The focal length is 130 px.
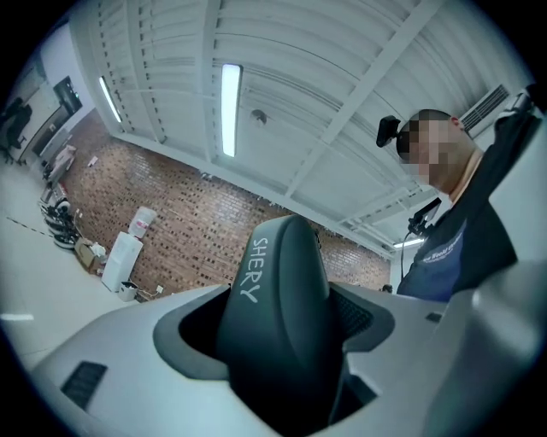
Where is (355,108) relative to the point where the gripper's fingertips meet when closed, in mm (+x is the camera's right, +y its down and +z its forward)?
(816, -1184, 842)

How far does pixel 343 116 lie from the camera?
1.078m

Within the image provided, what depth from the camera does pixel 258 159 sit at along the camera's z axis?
2.245m

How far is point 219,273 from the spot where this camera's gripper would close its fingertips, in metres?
2.040

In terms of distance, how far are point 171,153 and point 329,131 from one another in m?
3.072

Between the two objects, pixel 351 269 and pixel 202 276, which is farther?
pixel 351 269

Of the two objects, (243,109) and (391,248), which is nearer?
(243,109)

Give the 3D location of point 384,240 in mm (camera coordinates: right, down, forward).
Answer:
(2532, 496, 2443)

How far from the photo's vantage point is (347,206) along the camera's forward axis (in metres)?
2.438

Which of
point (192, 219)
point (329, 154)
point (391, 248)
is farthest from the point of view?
point (391, 248)

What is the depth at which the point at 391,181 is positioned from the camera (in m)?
1.557

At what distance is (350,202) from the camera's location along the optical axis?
2.318m

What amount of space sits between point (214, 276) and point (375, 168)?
2880 millimetres

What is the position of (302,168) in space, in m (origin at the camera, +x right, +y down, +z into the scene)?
(0.459, -0.815, 1.981)

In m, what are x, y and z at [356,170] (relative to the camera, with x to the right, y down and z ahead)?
(1.244, -0.738, 1.697)

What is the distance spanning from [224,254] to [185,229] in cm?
76.3

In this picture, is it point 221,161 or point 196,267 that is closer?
point 196,267

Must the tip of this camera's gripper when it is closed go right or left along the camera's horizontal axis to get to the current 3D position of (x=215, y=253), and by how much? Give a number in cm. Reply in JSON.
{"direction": "left", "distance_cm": 92.5}

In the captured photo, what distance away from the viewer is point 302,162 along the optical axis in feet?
6.564

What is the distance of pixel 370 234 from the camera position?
8.008ft

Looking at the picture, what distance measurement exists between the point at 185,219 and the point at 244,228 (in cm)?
102.5

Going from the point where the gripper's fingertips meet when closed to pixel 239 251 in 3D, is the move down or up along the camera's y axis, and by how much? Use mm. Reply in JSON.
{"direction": "down", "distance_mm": 472}

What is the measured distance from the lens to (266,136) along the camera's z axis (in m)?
1.784

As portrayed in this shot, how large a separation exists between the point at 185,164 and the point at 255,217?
1851mm

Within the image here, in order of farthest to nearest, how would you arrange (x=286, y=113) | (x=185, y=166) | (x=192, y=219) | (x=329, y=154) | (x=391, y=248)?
(x=391, y=248)
(x=185, y=166)
(x=192, y=219)
(x=329, y=154)
(x=286, y=113)

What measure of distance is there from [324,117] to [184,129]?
8.562 ft
